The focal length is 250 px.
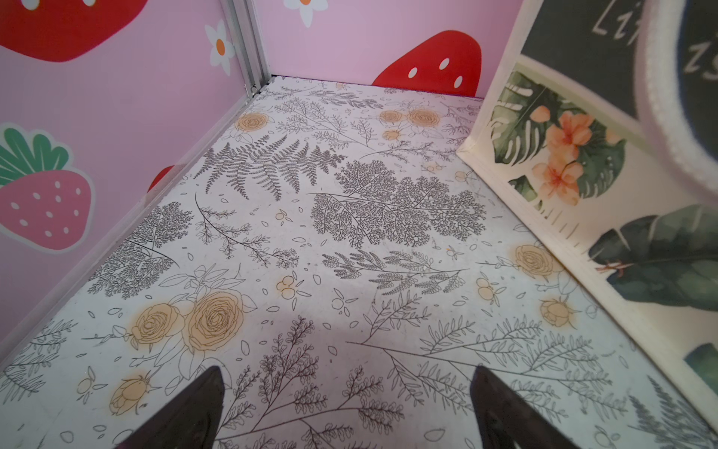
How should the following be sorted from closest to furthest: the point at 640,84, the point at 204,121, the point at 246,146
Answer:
the point at 640,84
the point at 246,146
the point at 204,121

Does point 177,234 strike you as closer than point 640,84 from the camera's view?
No

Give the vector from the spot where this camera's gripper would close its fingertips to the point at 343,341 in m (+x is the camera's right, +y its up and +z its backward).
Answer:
(-0.004, -0.016, -0.068)

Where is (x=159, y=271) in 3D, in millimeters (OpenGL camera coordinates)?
(-152, -29, -200)

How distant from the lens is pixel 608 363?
150 millimetres

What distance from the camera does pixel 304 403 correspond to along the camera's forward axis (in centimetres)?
14.4

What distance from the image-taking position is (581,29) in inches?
6.29

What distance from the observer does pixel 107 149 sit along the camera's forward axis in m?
0.251

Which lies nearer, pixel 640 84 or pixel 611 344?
pixel 640 84

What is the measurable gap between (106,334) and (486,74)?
0.482 meters

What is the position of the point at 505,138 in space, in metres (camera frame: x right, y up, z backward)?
(0.139, 0.079, -0.225)

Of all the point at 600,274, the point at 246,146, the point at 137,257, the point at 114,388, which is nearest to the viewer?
the point at 114,388

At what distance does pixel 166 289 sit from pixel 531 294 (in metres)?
0.267

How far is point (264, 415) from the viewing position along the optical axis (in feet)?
0.464

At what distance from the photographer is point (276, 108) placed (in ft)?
1.116

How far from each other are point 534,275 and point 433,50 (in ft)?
1.035

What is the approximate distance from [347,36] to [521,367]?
1.383 ft

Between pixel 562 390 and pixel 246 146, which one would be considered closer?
pixel 562 390

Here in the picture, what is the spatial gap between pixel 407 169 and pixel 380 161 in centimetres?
2.9

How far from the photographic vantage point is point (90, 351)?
0.543 ft

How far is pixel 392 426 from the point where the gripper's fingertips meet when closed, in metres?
0.067

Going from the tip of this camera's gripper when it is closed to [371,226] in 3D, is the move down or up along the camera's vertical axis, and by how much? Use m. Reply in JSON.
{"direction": "up", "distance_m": 0.055}

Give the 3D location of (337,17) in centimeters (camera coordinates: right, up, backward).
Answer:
(-1.8, 28.7, -35.6)

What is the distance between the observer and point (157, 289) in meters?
0.190

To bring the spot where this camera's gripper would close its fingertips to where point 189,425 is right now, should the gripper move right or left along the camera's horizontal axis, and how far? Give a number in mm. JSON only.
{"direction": "left", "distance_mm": 47}

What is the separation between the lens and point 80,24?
0.216m

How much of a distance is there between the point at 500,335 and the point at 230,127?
0.350 meters
